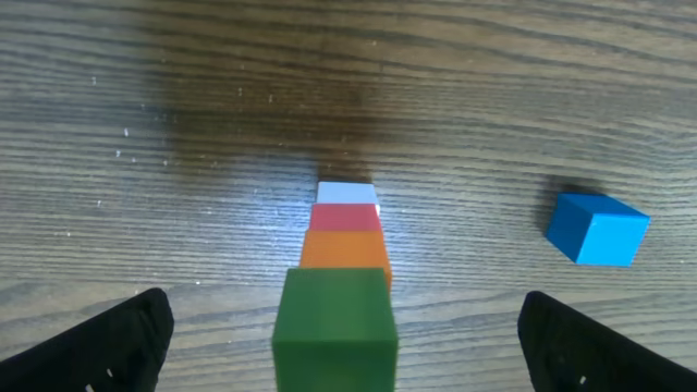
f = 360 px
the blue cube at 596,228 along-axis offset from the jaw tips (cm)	5.8
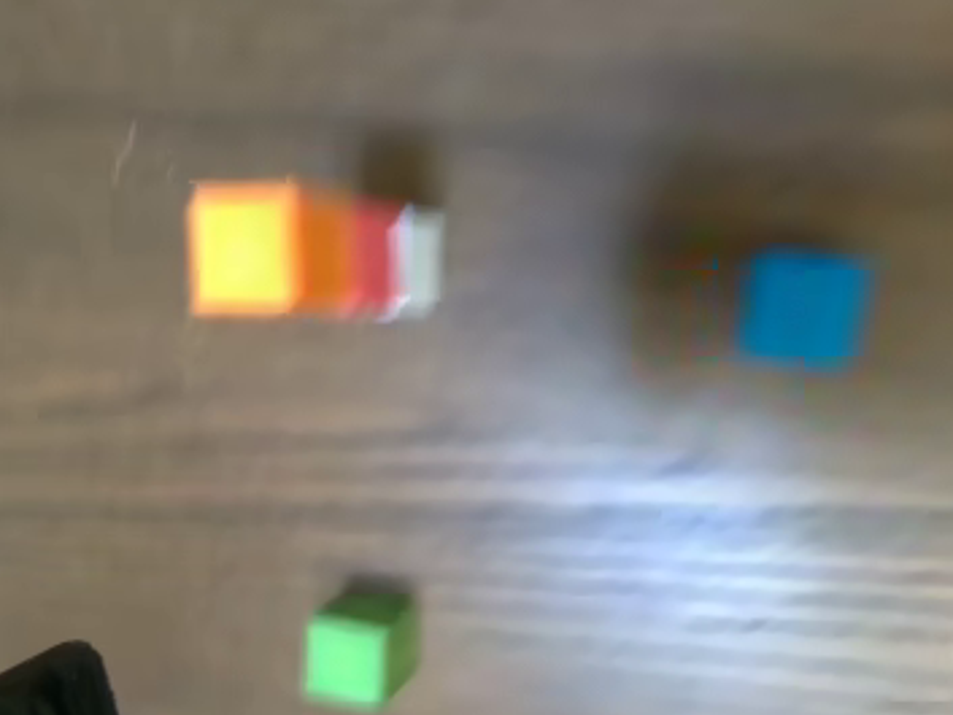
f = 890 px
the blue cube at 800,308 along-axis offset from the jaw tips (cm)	12.7
